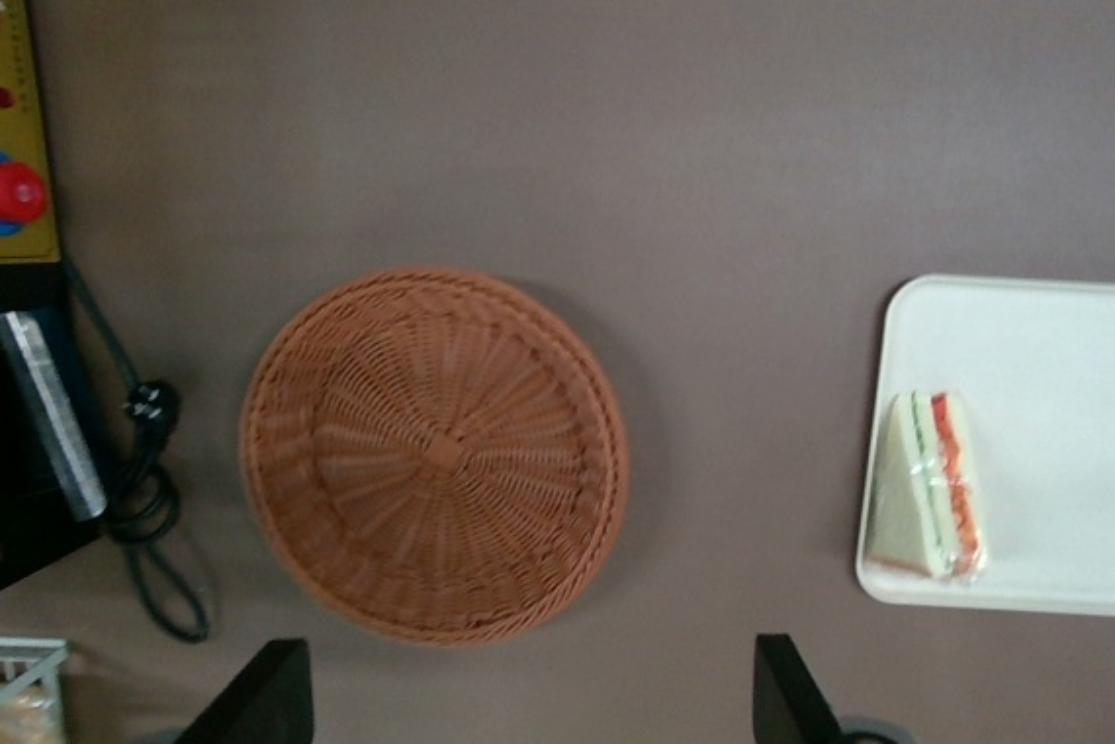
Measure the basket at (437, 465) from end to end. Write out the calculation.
Physical size ≈ 28.8 cm
Endpoints: (243, 457), (626, 457)
Size in pixels = 626 - 243 = 383 px
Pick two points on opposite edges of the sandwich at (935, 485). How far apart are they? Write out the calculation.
Physical size ≈ 7.6 cm
Endpoints: (873, 485), (975, 485)
Size in pixels = 975 - 873 = 102 px
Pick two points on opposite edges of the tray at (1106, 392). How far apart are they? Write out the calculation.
Physical size ≈ 27.0 cm
Endpoints: (1052, 611), (1071, 282)
Size in pixels = sqrt((1071 - 1052)^2 + (611 - 282)^2) = 330 px
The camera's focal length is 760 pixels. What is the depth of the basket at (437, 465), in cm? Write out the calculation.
Depth = focal length * physical size / size in pixels = 760 * 28.8 / 383 = 57.1 cm
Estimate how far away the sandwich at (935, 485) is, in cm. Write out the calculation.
Depth = focal length * physical size / size in pixels = 760 * 7.6 / 102 = 56.6 cm
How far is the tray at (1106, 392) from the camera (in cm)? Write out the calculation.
Depth = focal length * physical size / size in pixels = 760 * 27.0 / 330 = 62.2 cm
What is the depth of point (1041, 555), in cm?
61.8
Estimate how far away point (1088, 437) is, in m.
0.60
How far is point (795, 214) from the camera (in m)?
0.57
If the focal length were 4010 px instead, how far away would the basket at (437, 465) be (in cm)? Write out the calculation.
Depth = focal length * physical size / size in pixels = 4010 * 28.8 / 383 = 301.5 cm
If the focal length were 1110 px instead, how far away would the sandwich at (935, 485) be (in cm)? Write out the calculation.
Depth = focal length * physical size / size in pixels = 1110 * 7.6 / 102 = 82.7 cm
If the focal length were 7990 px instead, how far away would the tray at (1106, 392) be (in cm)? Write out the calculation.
Depth = focal length * physical size / size in pixels = 7990 * 27.0 / 330 = 653.7 cm
